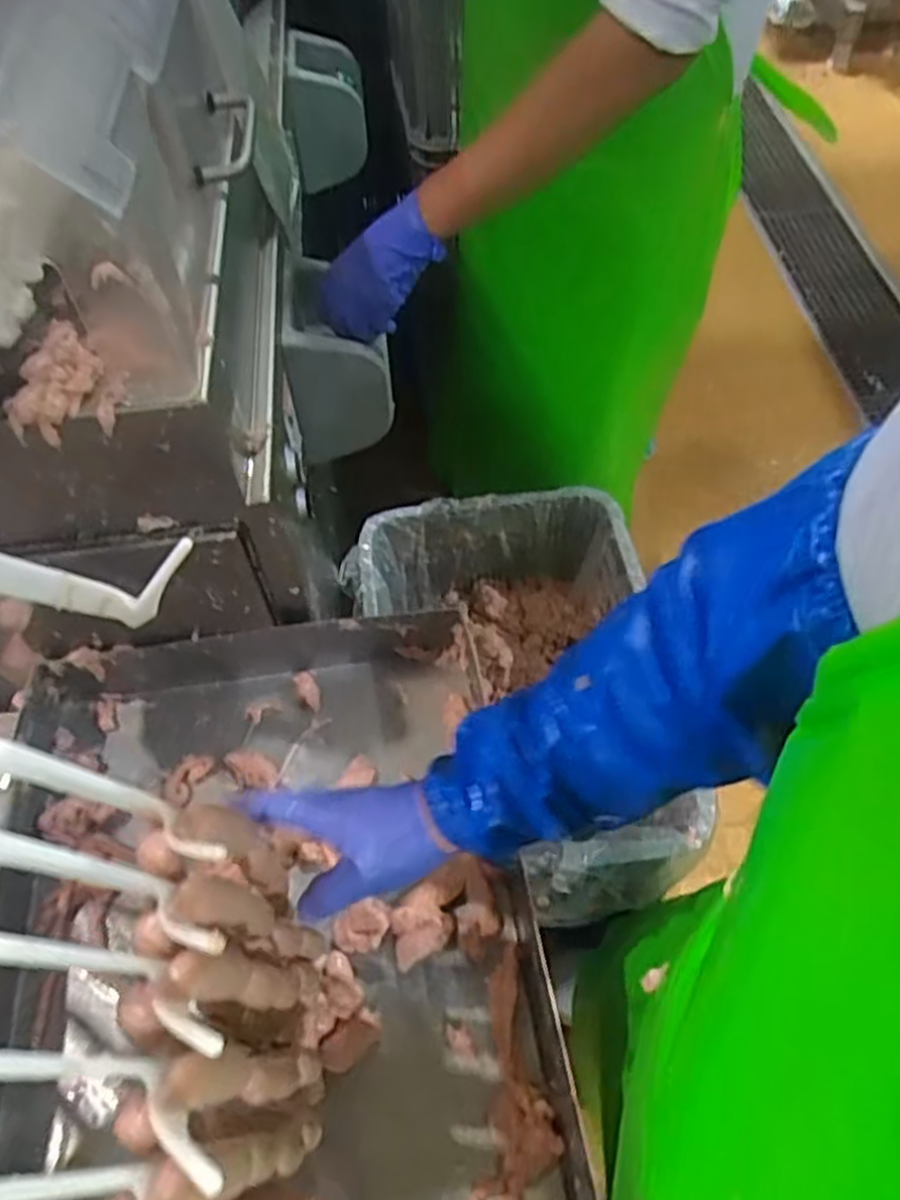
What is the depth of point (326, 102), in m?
1.148
